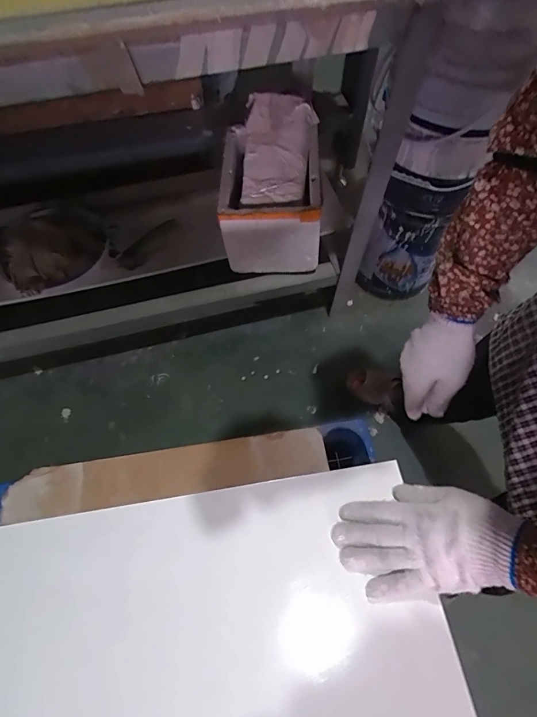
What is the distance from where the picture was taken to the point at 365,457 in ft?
3.17

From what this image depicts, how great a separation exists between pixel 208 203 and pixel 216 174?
0.10 meters

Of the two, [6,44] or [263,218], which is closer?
[6,44]

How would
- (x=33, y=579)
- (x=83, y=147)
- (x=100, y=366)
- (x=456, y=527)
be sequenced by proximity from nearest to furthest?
(x=456, y=527)
(x=33, y=579)
(x=83, y=147)
(x=100, y=366)

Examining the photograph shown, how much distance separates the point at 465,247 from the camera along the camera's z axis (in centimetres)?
43.6

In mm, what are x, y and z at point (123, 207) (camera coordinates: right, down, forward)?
(-420, -437, 1150)

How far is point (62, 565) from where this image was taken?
47.3 centimetres

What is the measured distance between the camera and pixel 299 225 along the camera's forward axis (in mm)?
913

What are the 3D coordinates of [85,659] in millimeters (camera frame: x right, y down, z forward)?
(-214, 351, 464)

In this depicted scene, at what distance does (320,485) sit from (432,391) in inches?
7.28

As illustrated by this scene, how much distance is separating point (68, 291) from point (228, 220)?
0.48 metres

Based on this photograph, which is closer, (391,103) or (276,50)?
(276,50)

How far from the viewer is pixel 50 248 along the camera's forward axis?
108.7cm

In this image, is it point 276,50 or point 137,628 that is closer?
point 137,628

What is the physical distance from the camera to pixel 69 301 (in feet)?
3.39

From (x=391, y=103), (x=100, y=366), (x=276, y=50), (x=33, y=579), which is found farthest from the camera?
(x=100, y=366)

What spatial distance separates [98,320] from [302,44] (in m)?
0.74

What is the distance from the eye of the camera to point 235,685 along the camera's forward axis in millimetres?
469

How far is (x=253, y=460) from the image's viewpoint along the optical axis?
89.6 cm

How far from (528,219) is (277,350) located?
0.81 meters

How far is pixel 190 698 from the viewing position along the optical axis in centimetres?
46.5

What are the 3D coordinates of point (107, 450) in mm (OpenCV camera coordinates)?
(-432, 247, 1063)

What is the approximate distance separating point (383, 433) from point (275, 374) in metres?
0.34
